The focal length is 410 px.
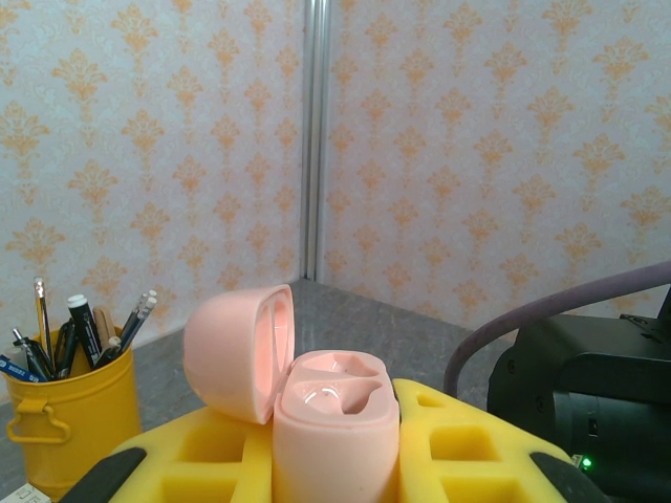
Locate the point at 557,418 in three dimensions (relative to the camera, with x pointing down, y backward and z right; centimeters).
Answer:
(6.2, -15.2, 8.4)

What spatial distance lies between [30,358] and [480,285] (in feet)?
2.03

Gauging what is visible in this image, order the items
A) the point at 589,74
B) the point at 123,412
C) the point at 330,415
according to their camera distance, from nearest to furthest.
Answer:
the point at 330,415
the point at 123,412
the point at 589,74

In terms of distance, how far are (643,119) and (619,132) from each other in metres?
0.03

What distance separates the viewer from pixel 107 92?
0.50m

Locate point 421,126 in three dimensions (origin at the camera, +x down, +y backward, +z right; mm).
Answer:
(-214, -698, 155)

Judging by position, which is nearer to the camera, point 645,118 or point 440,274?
point 645,118

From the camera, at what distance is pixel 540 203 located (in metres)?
0.62

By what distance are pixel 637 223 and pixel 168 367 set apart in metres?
0.65

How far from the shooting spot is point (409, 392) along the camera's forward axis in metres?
0.08

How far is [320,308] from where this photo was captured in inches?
27.93

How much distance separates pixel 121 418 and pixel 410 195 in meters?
0.56

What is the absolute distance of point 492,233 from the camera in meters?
0.67

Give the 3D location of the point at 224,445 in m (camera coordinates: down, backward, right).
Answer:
(0.033, -0.069, -0.018)

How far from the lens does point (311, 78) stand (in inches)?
30.37

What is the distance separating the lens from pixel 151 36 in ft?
1.74

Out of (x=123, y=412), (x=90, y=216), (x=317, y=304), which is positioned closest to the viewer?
(x=123, y=412)

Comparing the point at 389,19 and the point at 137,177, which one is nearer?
the point at 137,177

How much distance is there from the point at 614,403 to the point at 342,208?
694mm

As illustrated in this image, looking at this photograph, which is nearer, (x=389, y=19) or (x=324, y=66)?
(x=389, y=19)

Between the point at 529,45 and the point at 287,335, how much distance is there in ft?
2.13

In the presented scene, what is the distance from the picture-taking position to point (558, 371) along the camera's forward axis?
154mm

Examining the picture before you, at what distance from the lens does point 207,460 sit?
0.227ft
